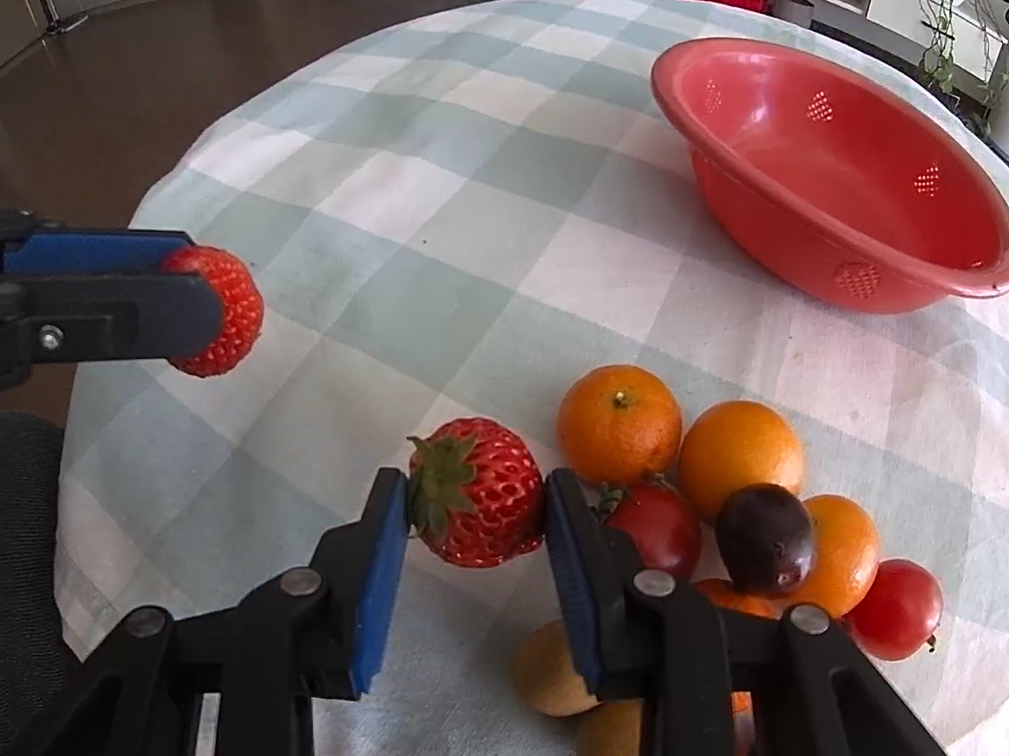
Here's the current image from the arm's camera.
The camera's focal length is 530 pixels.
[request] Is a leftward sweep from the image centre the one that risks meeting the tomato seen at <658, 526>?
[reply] No
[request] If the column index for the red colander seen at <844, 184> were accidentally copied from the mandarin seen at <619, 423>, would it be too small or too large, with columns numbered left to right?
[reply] Too small
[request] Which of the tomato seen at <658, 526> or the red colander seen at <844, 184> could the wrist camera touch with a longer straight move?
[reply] The red colander
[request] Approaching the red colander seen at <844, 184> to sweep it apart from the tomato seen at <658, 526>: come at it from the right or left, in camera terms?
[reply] Left
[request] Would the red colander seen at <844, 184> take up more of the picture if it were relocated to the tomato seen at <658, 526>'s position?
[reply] Yes
